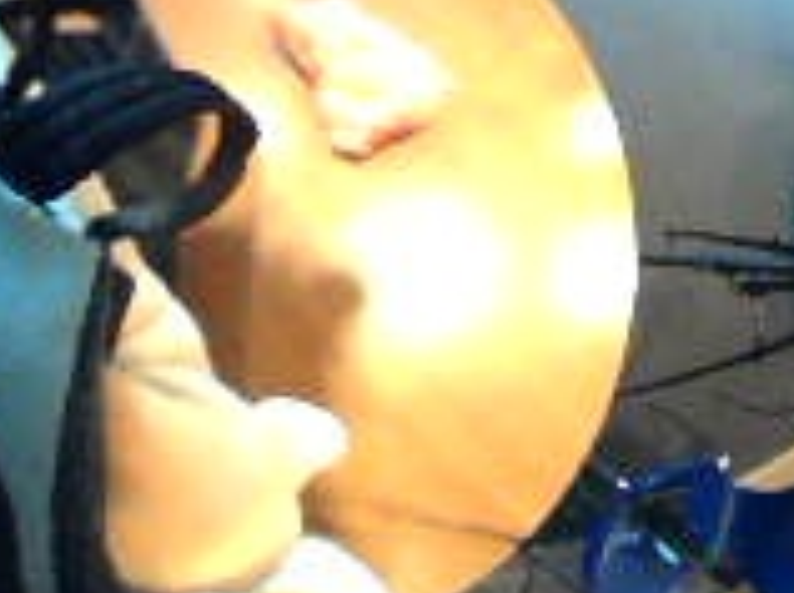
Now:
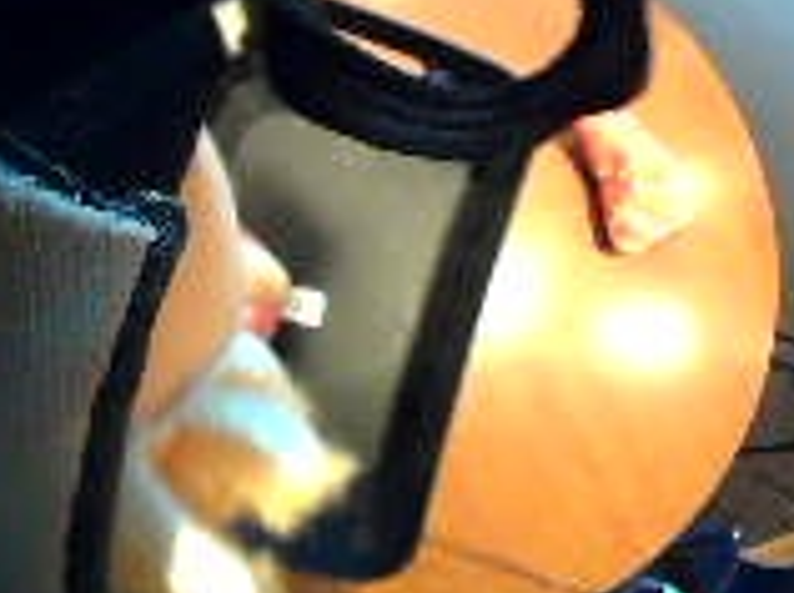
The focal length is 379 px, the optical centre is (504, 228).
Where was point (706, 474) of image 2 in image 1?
[579, 409]
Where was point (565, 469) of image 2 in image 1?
[359, 416]
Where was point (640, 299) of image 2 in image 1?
[408, 194]
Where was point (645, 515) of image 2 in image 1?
[500, 469]
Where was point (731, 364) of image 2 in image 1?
[573, 260]
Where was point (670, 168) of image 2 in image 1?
[395, 30]
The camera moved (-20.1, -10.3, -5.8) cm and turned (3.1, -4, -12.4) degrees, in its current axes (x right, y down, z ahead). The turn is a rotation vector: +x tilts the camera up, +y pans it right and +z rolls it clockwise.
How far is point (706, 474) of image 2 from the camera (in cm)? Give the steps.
Match in image 1: (579, 409)
Lens distortion: too large to triangulate
Estimated depth ≈ 39.1 cm
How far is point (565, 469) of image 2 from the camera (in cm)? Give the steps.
Match in image 1: (359, 416)
Lens distortion: too large to triangulate
Estimated depth ≈ 35.1 cm
